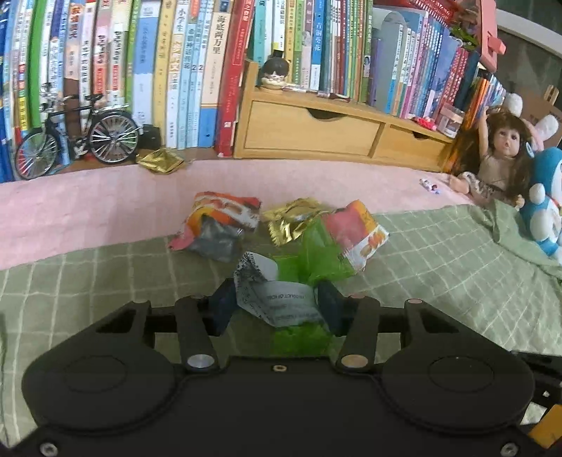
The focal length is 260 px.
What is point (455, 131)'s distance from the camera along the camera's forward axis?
0.470 meters

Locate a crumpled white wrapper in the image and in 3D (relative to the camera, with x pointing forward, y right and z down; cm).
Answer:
[272, 291], at (13.3, -0.3, 3.5)

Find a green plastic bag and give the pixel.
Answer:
[316,252]

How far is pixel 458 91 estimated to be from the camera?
0.450 metres

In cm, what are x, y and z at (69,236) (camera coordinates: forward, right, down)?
(17.2, -17.5, 1.1)

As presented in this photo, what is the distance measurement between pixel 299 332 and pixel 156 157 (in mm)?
239

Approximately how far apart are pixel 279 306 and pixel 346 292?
87 millimetres

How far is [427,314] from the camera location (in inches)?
2.98

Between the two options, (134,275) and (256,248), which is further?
(256,248)

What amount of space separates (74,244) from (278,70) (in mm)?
296

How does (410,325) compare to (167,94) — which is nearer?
(410,325)

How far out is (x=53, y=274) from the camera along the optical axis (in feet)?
0.458

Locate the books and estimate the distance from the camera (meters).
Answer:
(218, 70), 0.289 meters

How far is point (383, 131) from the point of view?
1.340 ft

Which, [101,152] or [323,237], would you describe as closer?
[323,237]

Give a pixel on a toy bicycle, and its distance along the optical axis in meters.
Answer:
(115, 137), 0.263 meters

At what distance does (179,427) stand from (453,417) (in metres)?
0.055

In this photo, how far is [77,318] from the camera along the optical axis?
125 millimetres

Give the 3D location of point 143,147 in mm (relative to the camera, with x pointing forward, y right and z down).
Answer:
(303, -175, -98)

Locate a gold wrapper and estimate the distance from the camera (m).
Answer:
(291,221), 0.233 m

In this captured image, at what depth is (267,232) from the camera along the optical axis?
23.3cm

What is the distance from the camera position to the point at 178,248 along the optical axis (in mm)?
190
